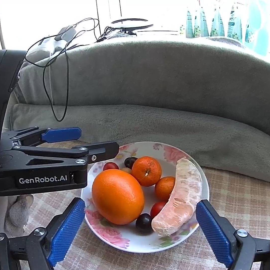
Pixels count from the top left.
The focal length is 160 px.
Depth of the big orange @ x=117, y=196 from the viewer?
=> About 16.8 cm
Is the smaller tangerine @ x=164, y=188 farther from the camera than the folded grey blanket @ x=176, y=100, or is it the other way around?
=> The folded grey blanket
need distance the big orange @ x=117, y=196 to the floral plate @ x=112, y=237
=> About 5.3 cm
